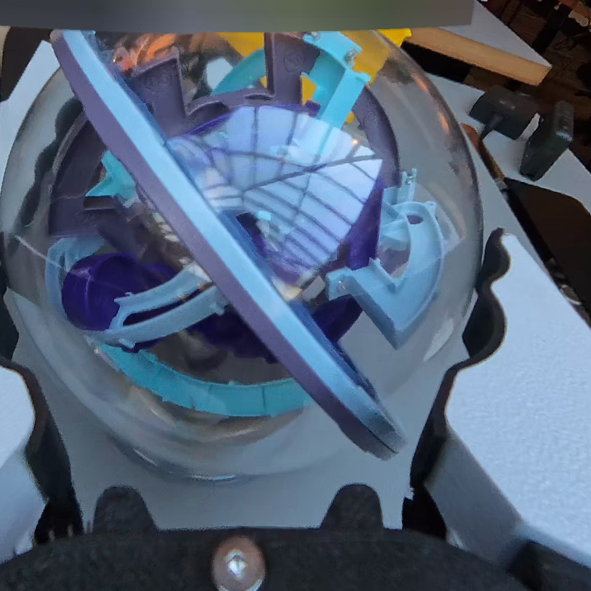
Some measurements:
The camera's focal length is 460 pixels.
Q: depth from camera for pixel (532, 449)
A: ~0.073 metres
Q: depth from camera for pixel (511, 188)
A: ~0.516 metres
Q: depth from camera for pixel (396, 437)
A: ~0.102 metres
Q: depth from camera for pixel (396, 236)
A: ~0.107 metres
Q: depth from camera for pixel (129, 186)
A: ~0.096 metres
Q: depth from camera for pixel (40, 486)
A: ~0.070 metres
